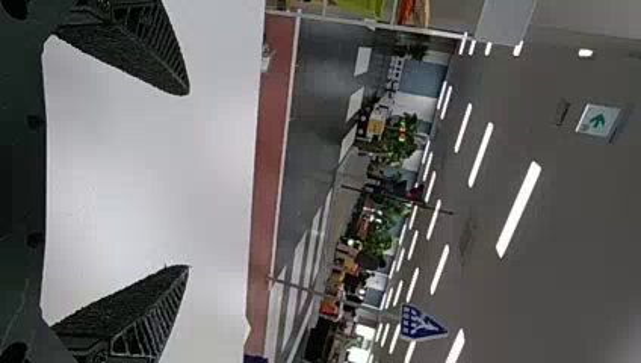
distance camera point [511, 118]
(Unit: metres) Format: JSON
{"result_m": 5.06}
How far away from the viewer does point [386, 153] sit in metres? Format: JSON
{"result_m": 9.22}
I'd like the distance from the camera to point [543, 121]. (Unit: metres) Format: JSON
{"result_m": 3.92}
Quick one: depth of point [538, 46] in metres? Format: JSON
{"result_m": 4.63}
